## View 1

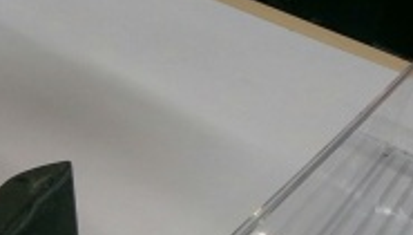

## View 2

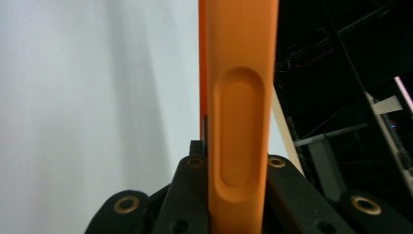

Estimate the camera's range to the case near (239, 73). 4.1 cm
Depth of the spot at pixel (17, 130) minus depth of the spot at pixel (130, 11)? -10.9 cm
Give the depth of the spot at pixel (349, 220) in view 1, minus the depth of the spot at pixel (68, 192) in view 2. 12.2 cm
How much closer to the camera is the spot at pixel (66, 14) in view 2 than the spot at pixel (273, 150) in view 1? 12.7 cm
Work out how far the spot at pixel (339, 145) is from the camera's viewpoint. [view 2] 158.3 cm
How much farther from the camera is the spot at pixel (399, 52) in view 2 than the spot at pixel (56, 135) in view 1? 97.2 cm
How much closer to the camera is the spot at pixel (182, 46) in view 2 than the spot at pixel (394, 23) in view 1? 155.8 cm
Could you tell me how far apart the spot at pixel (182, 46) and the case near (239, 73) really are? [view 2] 27.2 cm
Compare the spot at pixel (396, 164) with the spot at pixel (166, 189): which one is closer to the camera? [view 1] the spot at pixel (166, 189)
